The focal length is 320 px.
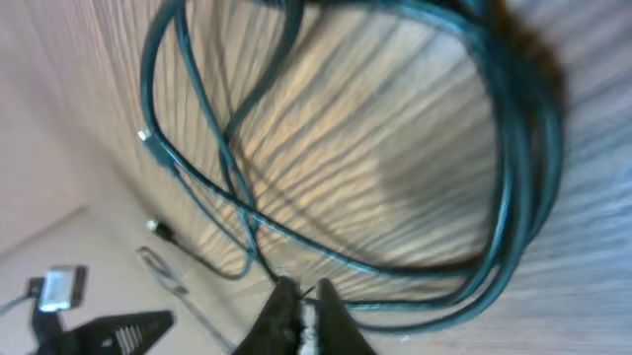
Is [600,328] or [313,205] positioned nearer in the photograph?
[600,328]

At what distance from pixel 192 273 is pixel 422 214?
1.571ft

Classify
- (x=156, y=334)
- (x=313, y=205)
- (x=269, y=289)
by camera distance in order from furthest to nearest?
(x=156, y=334), (x=269, y=289), (x=313, y=205)

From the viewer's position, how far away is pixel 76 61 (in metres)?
0.255

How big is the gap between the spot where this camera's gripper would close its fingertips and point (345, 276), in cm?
9.5

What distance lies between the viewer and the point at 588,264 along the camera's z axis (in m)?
0.089

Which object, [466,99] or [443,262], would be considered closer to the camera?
[466,99]

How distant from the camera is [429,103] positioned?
0.296 feet

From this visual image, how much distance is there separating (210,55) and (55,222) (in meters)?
1.083

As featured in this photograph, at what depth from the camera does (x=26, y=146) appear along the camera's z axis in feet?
1.990

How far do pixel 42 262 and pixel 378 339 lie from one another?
3.588 feet

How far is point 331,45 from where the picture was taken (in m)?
0.099

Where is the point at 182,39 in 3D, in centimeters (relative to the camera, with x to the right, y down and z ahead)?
(-5.8, -6.1, 14.1)

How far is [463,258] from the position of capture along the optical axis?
118 mm

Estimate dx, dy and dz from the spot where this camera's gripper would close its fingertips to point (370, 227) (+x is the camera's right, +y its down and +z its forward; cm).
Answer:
(2.6, -1.2, 4.7)

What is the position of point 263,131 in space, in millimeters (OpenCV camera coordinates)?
(-23, -21, 150)

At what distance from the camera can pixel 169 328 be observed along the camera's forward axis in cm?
34.4

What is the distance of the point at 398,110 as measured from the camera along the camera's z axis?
0.322 ft

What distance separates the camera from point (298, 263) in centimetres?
21.5

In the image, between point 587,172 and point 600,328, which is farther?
point 600,328

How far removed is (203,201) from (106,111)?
128mm

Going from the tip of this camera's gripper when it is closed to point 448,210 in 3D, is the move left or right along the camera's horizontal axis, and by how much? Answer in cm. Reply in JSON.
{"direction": "right", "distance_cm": 4.6}

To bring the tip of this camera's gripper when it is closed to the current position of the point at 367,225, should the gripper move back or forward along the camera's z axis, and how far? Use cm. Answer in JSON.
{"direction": "forward", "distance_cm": 4.8}

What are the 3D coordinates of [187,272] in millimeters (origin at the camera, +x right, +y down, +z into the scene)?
(-210, 161, 532)

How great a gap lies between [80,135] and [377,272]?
444mm

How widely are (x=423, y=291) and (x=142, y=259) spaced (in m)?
0.915

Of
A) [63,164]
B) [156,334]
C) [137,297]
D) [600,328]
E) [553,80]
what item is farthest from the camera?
[137,297]
